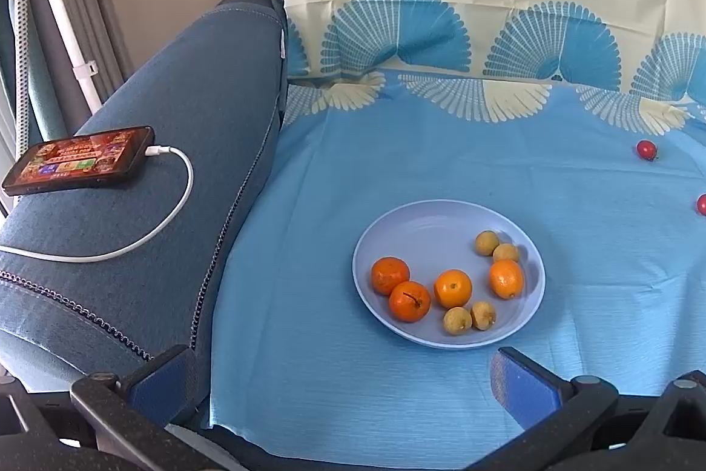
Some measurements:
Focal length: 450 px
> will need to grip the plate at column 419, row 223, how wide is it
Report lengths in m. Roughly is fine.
approx. 0.20 meters
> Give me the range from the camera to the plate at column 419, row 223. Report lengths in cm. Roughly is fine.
approx. 50 centimeters
